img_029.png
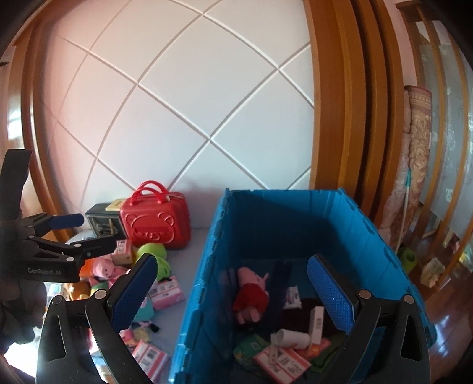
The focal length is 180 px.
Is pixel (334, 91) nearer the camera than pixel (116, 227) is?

Yes.

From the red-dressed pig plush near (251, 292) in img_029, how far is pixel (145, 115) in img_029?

77.8 cm.

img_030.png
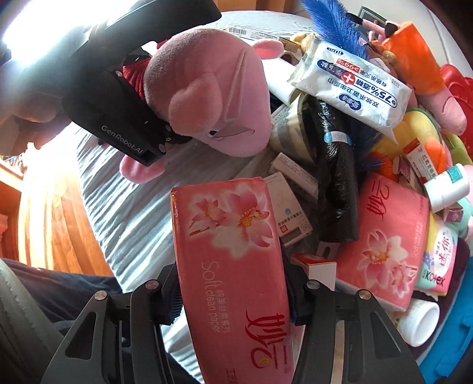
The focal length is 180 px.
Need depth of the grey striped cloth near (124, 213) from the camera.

17.6 cm.

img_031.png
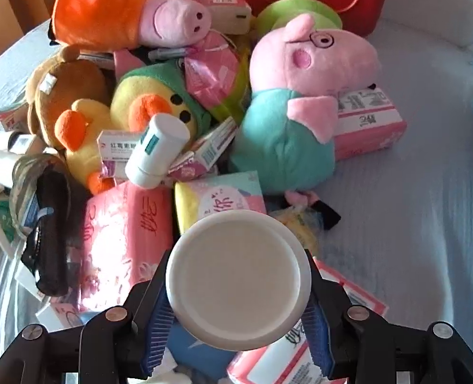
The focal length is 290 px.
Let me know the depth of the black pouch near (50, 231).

24.1 cm.

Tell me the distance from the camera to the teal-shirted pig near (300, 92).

25.3 cm.

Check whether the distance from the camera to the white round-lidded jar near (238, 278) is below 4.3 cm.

No.

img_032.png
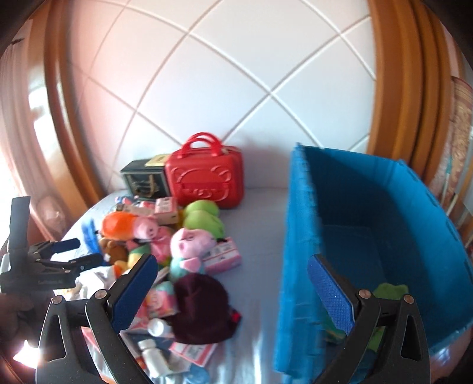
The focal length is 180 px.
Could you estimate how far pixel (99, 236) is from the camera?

54.1 cm.

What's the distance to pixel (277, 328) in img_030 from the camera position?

6.8 cm.

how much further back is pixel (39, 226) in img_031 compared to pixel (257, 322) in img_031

15.5 cm.

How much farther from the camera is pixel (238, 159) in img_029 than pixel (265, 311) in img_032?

35.5 cm.

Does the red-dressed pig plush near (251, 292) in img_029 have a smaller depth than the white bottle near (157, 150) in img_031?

No.

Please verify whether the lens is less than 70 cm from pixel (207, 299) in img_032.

Yes.

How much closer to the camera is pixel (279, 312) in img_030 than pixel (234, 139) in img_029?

65.8 cm.

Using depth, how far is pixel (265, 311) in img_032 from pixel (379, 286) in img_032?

37.1 cm.

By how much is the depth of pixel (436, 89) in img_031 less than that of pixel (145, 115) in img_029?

24.3 cm.

